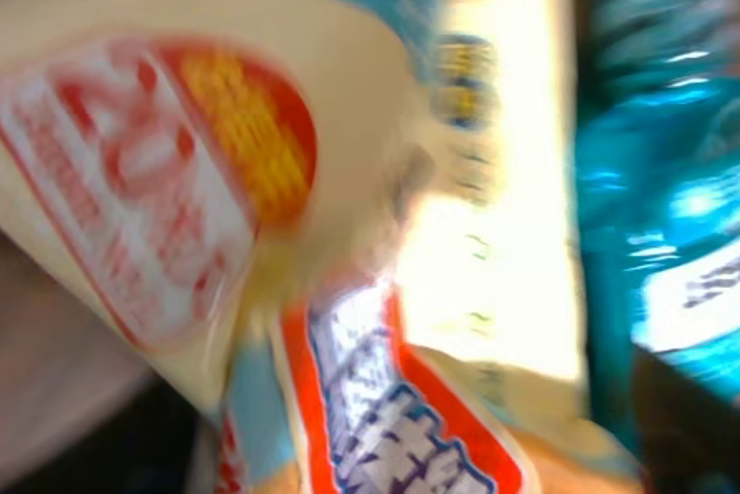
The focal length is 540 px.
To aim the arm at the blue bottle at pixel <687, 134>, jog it 8.0 centimetres to the right and 2.6 centimetres up.
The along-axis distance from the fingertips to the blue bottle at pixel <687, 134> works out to 7.0 centimetres.
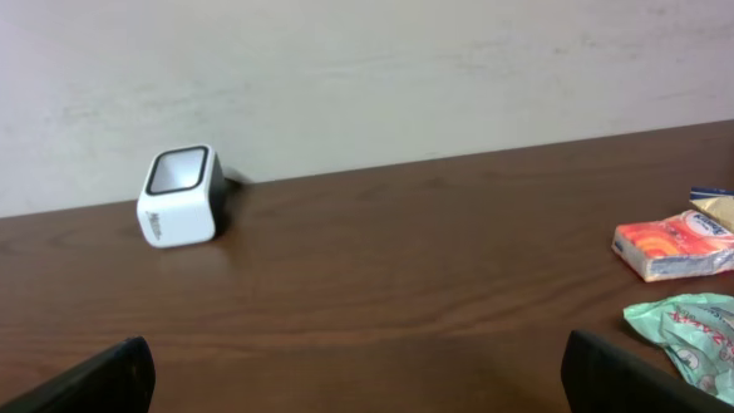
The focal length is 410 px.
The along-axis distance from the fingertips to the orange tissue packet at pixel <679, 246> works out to 23.0 centimetres.
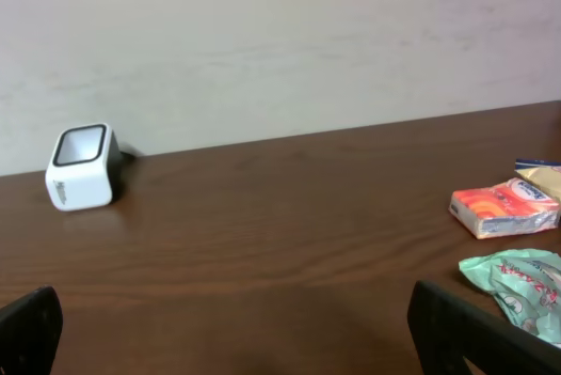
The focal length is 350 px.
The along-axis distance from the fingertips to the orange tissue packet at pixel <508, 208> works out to 23.1 centimetres.
